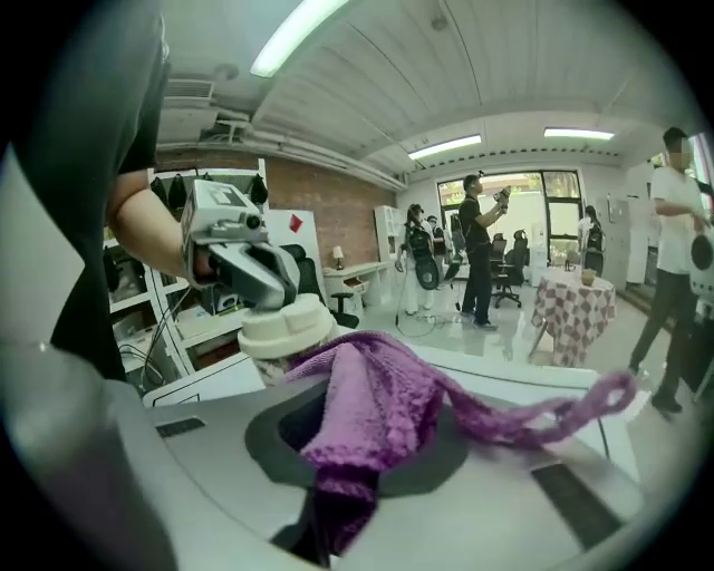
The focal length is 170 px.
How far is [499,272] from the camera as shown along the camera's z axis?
2.24m

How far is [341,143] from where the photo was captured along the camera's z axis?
2449 mm

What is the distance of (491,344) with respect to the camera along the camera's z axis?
4.829 ft

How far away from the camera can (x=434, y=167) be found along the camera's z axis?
3.54 meters

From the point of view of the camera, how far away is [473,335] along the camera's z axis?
5.616ft

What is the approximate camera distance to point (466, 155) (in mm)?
2871

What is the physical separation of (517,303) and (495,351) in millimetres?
1457

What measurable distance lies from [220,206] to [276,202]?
243.7 cm

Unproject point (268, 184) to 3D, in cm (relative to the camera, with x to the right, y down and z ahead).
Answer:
(-126.4, -144.2, 194.1)

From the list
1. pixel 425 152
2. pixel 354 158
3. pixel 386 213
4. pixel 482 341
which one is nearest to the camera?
pixel 482 341

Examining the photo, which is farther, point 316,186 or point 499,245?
point 499,245

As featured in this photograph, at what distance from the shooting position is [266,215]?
54.08 inches

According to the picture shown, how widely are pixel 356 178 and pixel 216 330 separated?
3606 millimetres

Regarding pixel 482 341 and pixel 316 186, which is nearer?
pixel 482 341

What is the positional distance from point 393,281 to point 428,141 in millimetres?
2936

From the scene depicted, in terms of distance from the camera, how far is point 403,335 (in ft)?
6.63

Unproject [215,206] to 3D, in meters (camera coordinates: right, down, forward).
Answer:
(-0.159, -0.091, 0.142)
